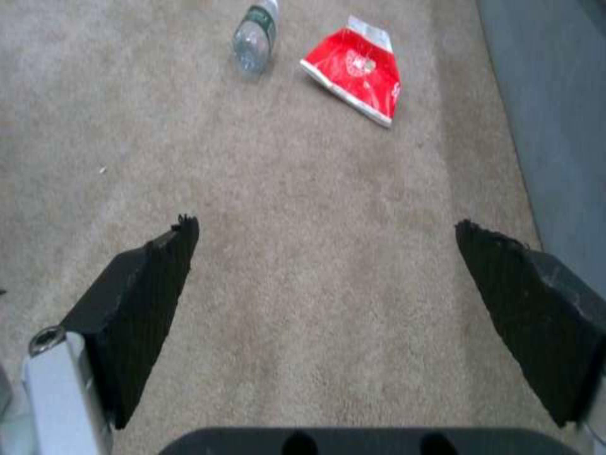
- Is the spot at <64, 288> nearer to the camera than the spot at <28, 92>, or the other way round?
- the spot at <64, 288>
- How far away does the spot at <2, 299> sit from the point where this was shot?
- 28.0 cm
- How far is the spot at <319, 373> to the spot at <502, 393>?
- 18.4 cm
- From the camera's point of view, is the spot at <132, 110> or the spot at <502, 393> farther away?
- the spot at <132, 110>
